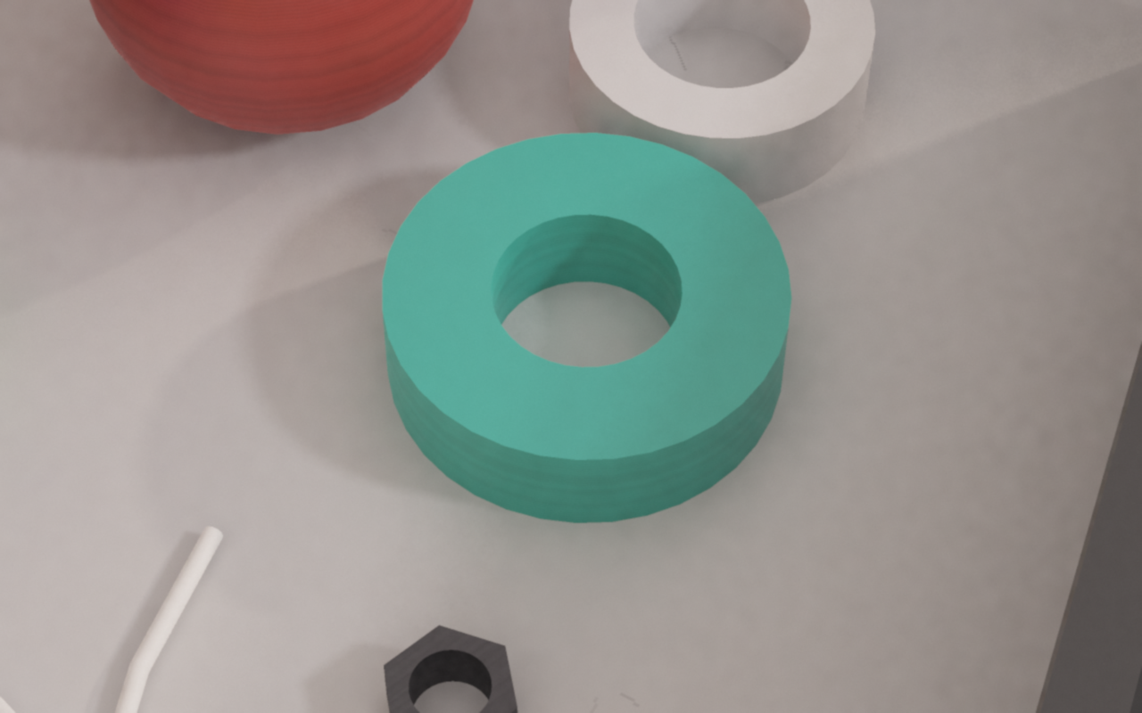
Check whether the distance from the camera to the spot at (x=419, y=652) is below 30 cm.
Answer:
No
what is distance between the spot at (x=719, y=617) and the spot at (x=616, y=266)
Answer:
6.9 cm
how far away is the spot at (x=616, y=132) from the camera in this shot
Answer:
48.4 cm
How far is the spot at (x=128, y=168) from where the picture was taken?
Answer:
49.3 cm
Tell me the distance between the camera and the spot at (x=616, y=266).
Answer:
47.4 cm
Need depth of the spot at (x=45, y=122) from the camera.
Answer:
50.0 cm
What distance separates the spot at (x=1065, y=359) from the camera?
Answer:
47.0 cm
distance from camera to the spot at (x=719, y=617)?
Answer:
43.9 cm
